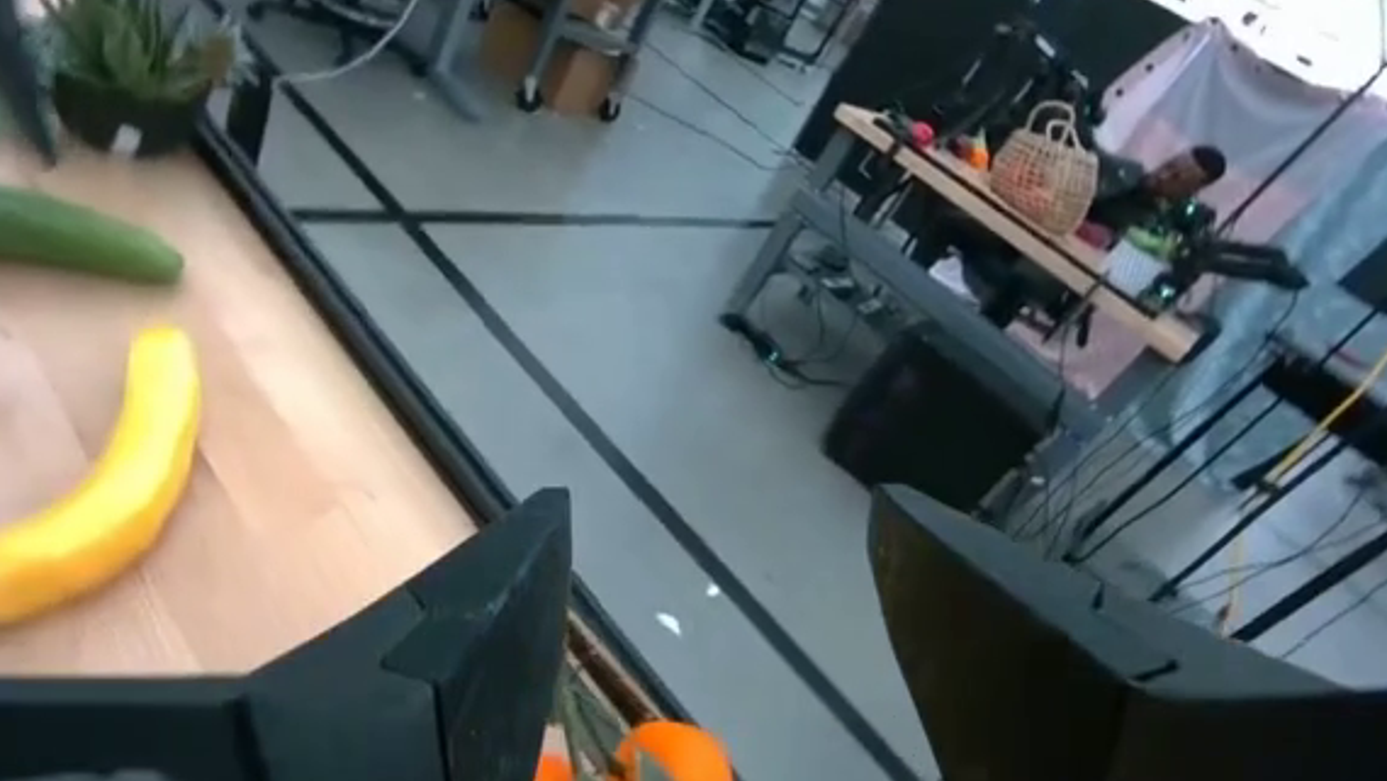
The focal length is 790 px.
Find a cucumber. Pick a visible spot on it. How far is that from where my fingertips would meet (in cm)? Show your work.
Where the fingertips would meet: at (720, 514), depth ≈ 10.9 cm
Cucumber: at (10, 222), depth ≈ 41.7 cm
Forward = object depth - fingertip depth = 41.7 - 10.9 = 30.8 cm
Right of the fingertips ≈ -35.1 cm
Down from the fingertips ≈ -10.3 cm
Distance = sqrt(forward^2 + right^2 + down^2) = sqrt(30.8^2 + (-35.1)^2 + (-10.3)^2) = 47.8 cm
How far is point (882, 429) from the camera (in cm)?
237.2
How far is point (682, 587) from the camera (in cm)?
172.0
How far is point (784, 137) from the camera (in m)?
5.14
